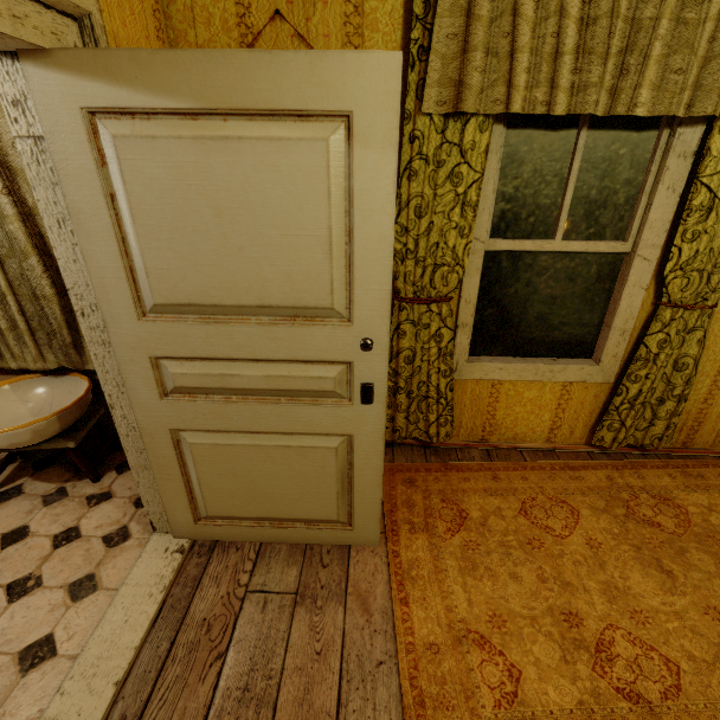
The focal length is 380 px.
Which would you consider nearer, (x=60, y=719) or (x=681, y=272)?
(x=60, y=719)

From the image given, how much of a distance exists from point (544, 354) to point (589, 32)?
1653 millimetres

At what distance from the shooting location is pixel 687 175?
189 centimetres

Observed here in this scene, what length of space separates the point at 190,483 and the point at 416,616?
1244 millimetres

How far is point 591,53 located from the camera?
5.17ft

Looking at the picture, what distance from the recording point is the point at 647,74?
1.62 m

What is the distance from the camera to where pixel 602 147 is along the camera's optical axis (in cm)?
196

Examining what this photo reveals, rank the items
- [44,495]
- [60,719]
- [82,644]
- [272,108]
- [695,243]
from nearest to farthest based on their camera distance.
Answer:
[272,108] → [60,719] → [82,644] → [695,243] → [44,495]

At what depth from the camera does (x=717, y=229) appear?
1928 millimetres

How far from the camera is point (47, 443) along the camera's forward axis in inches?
89.7

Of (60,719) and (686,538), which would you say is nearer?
(60,719)

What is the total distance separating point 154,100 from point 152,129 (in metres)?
0.08

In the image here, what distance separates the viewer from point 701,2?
150 centimetres

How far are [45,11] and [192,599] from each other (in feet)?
7.35

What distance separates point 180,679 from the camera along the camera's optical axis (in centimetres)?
152

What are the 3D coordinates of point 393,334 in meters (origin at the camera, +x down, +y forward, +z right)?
(-0.15, 2.30, 0.21)

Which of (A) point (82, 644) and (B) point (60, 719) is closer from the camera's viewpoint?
(B) point (60, 719)

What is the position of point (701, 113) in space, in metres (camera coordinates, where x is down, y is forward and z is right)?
(-1.09, 1.65, 1.51)

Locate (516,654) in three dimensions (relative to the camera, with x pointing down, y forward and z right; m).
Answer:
(1.24, 1.58, 0.66)

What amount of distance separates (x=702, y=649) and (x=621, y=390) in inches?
52.5

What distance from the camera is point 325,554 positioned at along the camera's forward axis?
6.59 ft

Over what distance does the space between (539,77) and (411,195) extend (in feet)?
2.32

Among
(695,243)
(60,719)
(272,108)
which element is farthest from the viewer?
(695,243)
